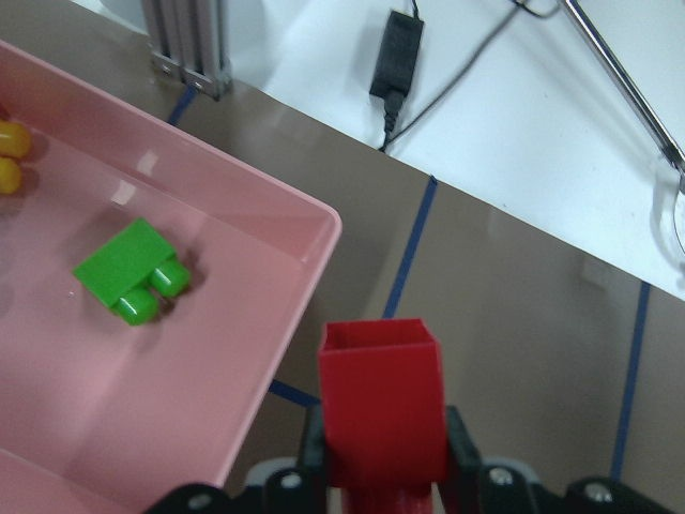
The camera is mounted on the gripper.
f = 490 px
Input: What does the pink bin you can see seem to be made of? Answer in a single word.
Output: Plastic
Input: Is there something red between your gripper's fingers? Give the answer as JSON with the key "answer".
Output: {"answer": "yes"}
Input: What's the camera's distance to the green block seen at (128, 274)? (Unit: centimetres) Roughly is fine. Leave out the unit.
Output: 36
Input: Does the spot at (539, 371) appear deeper in the image than the spot at (405, 152)? Answer yes or no.
Output: no
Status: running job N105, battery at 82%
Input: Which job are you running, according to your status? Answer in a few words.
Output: Job N105
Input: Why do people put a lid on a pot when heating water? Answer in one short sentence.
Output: A lid keeps heat in so the water boils sooner.
Input: How far back from the lens is the spot at (584, 240)? (Unit: centimetres) Roughly is fine. Leave out the unit.
Output: 56
Input: What distance is the box seen at (321, 220) from the camera at? (Unit: centimetres) Roughly is fine. Leave out the unit.
Output: 34
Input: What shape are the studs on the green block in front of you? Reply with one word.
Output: Cylindrical
